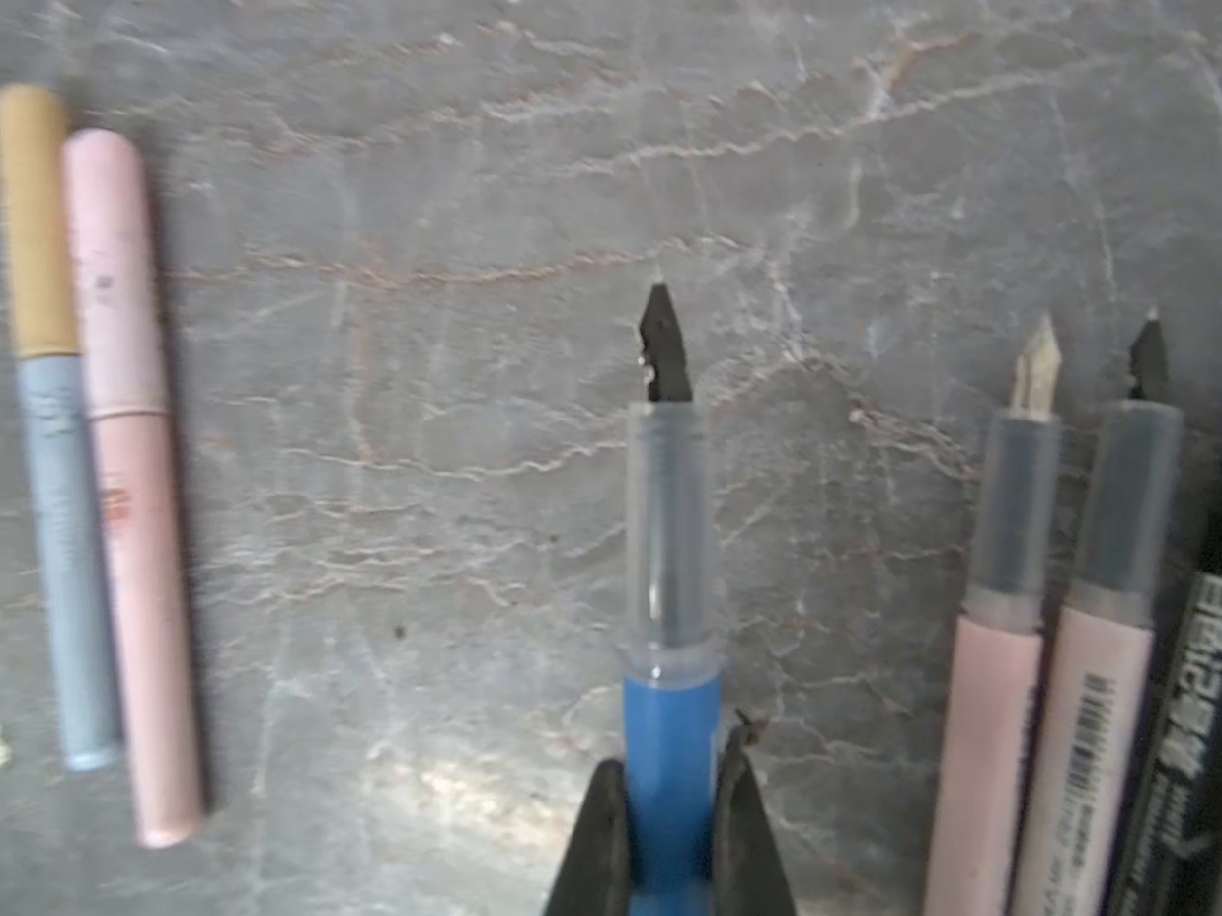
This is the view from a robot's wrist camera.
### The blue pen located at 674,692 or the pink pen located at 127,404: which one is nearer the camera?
the blue pen

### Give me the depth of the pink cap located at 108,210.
14.0 cm

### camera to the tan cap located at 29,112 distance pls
14.7 cm

